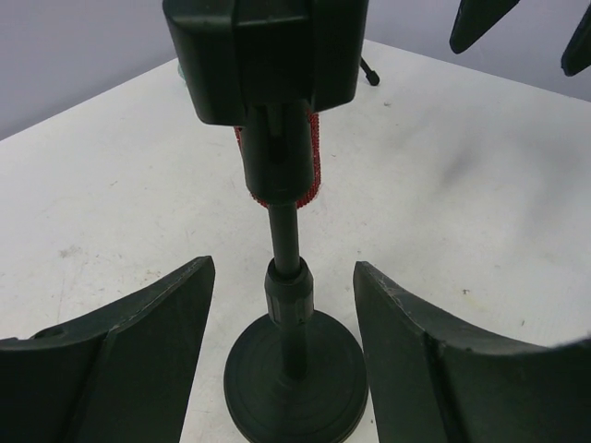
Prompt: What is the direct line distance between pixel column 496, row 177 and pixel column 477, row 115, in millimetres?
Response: 131 millimetres

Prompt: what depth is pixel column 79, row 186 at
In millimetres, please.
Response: 432 millimetres

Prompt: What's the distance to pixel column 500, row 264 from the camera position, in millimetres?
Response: 344 millimetres

